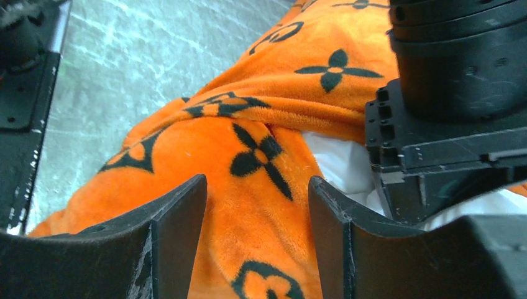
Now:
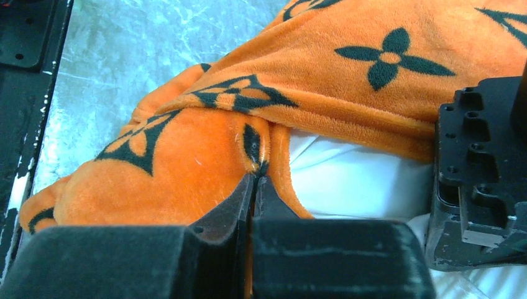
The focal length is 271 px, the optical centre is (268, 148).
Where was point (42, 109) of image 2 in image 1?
[32, 164]
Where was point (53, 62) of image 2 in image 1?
[42, 122]
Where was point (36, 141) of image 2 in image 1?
[27, 194]
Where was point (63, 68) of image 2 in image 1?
[51, 125]
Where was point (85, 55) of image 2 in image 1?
[70, 113]
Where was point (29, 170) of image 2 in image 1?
[21, 221]
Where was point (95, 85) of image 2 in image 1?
[81, 137]
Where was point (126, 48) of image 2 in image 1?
[107, 103]
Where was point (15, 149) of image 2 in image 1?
[7, 202]
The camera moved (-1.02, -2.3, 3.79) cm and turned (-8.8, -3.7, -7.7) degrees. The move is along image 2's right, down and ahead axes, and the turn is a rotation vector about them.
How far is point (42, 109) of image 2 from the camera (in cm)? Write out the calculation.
Match in image 1: (32, 164)
Lens distortion: small
With the camera's turn undone = (32, 164) rotated by (8.8, 3.7, 7.7) degrees = (61, 93)
Parallax in x = 61 - 42 = 19 px
Pixels from centre = 61 - 268 = -207 px
Depth = (focal length * move right - pixels from centre * move ahead) / parallax = (271 * (-1.02) - (-207) * 3.79) / 19 = (-276.42 - (-784.53)) / 19 = 508.11 / 19 = 26.7 cm
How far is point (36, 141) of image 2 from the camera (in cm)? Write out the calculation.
Match in image 1: (27, 194)
Lens distortion: small
With the camera's turn undone = (27, 194) rotated by (8.8, 3.7, 7.7) degrees = (57, 121)
Parallax in x = 57 - 36 = 21 px
Pixels from centre = 57 - 268 = -211 px
Depth = (focal length * move right - pixels from centre * move ahead) / parallax = (271 * (-1.02) - (-211) * 3.79) / 21 = (-276.42 - (-799.69)) / 21 = 523.27 / 21 = 24.9 cm
